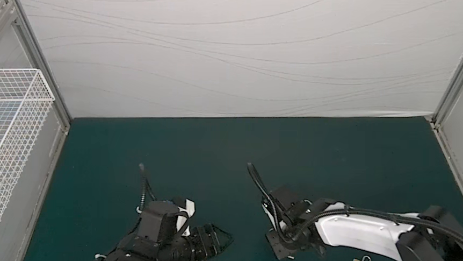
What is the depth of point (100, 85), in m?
1.171
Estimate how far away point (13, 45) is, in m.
1.001
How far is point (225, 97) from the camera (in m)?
1.210
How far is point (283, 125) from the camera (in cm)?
125.2
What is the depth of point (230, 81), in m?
1.159
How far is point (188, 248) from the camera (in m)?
0.749
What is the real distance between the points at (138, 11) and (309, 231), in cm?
69.2
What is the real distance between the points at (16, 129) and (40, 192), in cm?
48.9
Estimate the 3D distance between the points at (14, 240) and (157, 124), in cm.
51.0
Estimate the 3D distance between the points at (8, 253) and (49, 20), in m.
0.587
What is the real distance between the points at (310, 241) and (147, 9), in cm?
68.7
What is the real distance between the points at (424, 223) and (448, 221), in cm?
3.1
